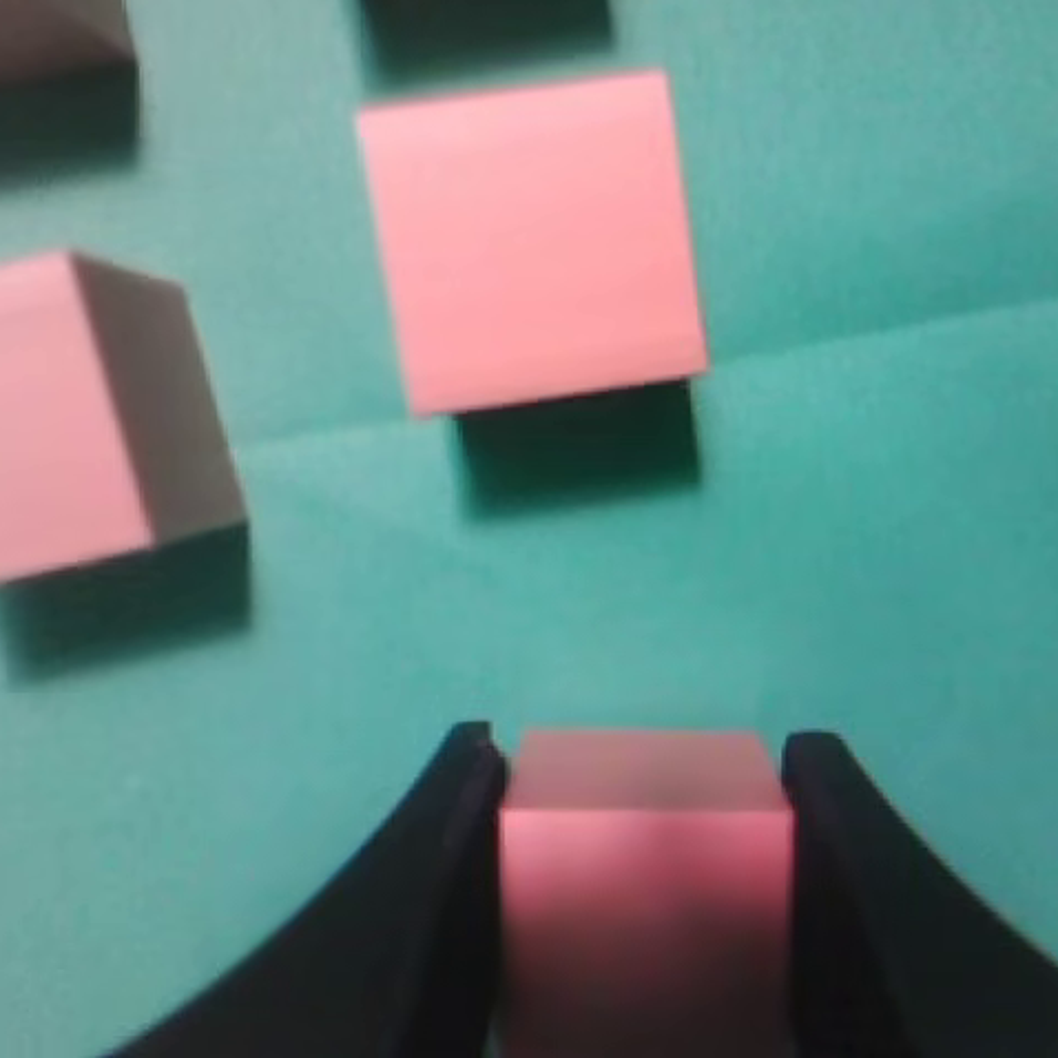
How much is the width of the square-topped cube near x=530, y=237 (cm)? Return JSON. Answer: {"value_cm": 2.9}
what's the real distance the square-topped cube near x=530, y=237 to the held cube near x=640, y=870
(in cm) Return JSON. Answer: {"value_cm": 6.3}
